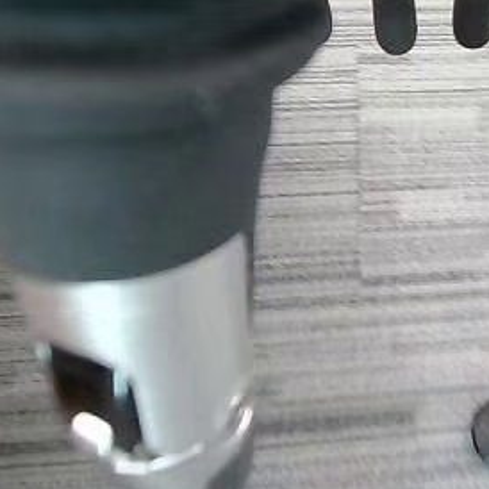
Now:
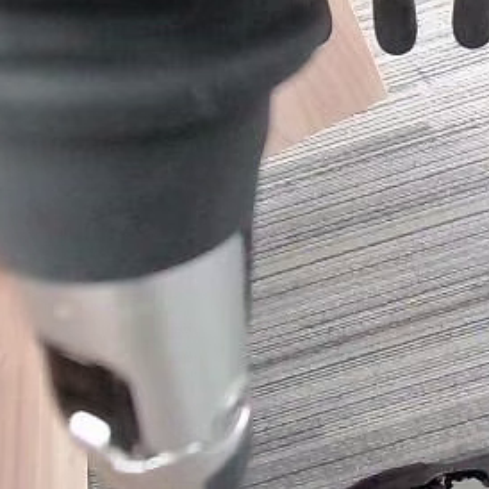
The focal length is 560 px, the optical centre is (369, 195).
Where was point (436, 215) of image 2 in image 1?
hidden
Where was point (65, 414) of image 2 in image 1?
on the gripper
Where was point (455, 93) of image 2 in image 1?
hidden
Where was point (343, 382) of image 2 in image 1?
hidden
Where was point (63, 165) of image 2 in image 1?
on the gripper
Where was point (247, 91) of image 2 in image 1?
on the gripper
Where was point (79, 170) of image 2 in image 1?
on the gripper
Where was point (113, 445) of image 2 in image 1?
on the gripper
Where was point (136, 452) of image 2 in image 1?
on the gripper
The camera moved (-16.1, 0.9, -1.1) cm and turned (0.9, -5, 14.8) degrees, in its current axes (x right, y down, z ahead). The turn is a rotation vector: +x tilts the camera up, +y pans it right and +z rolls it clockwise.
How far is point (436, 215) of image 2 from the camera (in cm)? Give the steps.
Match in image 1: hidden, so can't triangulate
Depth: about 56.6 cm
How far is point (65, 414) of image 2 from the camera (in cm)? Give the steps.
Match in image 1: it moves with the camera, so can't triangulate
Depth: about 8.3 cm
